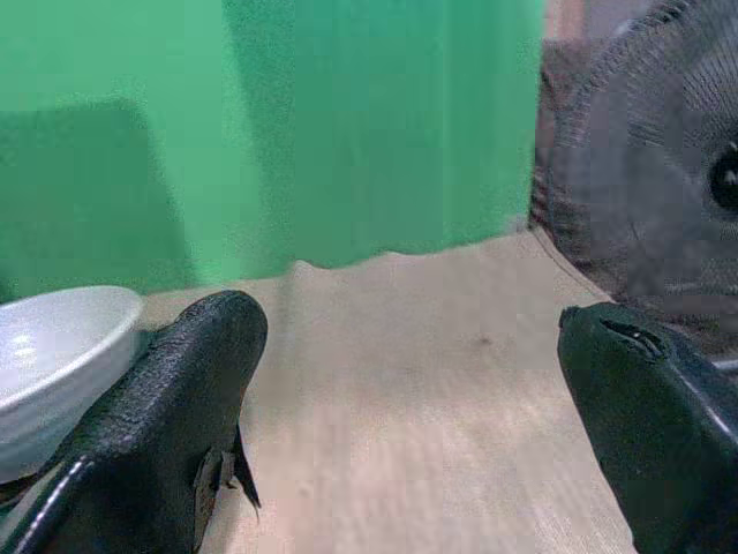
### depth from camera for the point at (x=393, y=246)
43.5 cm

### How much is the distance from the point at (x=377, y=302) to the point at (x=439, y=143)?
14.4 cm

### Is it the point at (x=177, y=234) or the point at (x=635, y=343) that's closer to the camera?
the point at (x=635, y=343)

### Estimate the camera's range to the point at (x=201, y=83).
35.6 cm

